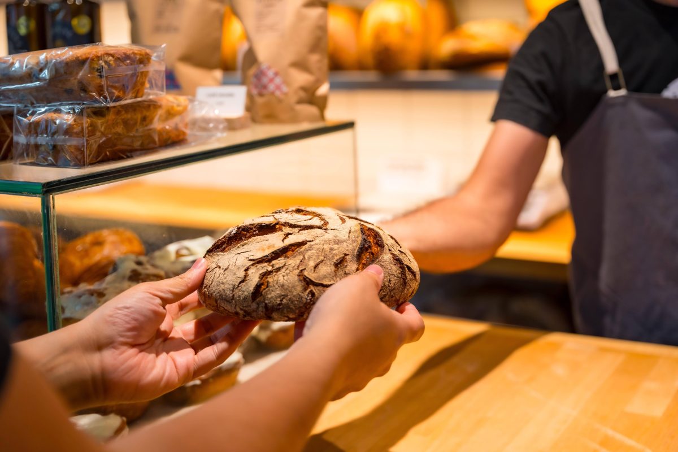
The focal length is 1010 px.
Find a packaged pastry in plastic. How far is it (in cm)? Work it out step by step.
Pixel: (98, 131)
Endpoints: (13, 143), (187, 118)
Apparent size = √((187 − 13)² + (143 − 118)²) = 176 px
Physical size ≈ 21.0 cm
Depth = focal length × physical size ÷ apparent size = 1010 × 21.0 ÷ 176 = 120.5 cm
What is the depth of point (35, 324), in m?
1.147
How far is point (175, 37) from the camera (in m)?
1.630
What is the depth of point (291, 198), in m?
1.747
